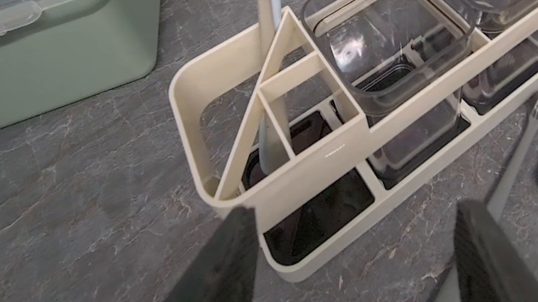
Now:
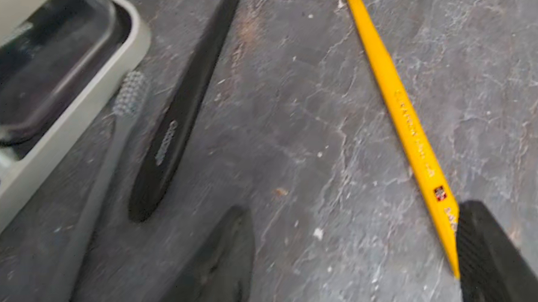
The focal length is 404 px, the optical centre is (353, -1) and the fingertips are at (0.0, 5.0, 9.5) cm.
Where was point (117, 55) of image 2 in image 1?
[535, 77]
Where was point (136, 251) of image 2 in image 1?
out of view
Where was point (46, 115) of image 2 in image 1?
[495, 96]
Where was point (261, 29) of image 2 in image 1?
out of view
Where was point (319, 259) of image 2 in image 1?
out of view
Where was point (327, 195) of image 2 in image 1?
out of view
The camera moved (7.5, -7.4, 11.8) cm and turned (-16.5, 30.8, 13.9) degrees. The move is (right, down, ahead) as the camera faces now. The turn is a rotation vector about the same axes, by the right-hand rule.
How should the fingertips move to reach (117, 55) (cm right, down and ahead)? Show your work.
Same point in image 1: (535, 77)
Lens distortion: small
With the camera's turn undone = (535, 77) rotated by (16.5, -30.8, -13.9) degrees = (305, -60)
Parallax in x = 305 - 117 = 188 px
Pixels from centre = 305 - 353 = -48 px
Depth = (focal length * move right - pixels from centre * move ahead) / parallax = (404 * 7.5 - (-48) * 11.8) / 188 = (3030 - (-566.4)) / 188 = 3596.4 / 188 = 19.1 cm
Right of the camera: about -11.2 cm
Down from the camera: about 2.4 cm
Offset = (right, down, depth) - fingertips = (-11.2, 2.4, 19.1) - (0.0, 5.0, 9.5) = (-11.2, -2.6, 9.6) cm
Between the fingers? no
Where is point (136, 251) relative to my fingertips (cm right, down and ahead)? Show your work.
Same point in image 1: out of view, so can't triangulate
Depth: about 17.2 cm
Right of the camera: about -9.2 cm
Down from the camera: about 10.0 cm
Offset = (right, down, depth) - fingertips = (-9.2, 10.0, 17.2) - (0.0, 5.0, 9.5) = (-9.2, 5.0, 7.7) cm
Between the fingers? no
